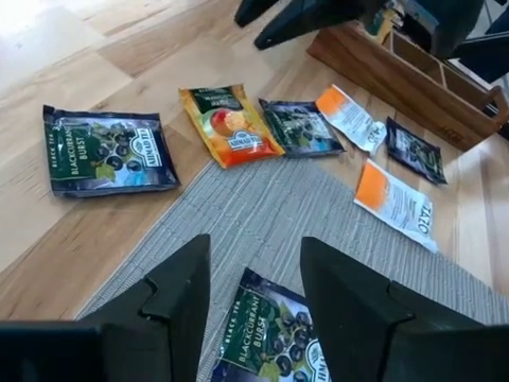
For someone opposite the camera, to bring the dark sachet seen at (109, 159) closer to the orange-yellow mango sachet seen at (230, 126), should I say move it to your left or right?
Options: right | left
Answer: left
Does nudging the orange-yellow mango sachet seen at (230, 126) on its left side, as the camera sees it, move it closer or farther, relative to the dark sachet seen at (109, 159)?
Options: farther | closer
Answer: farther
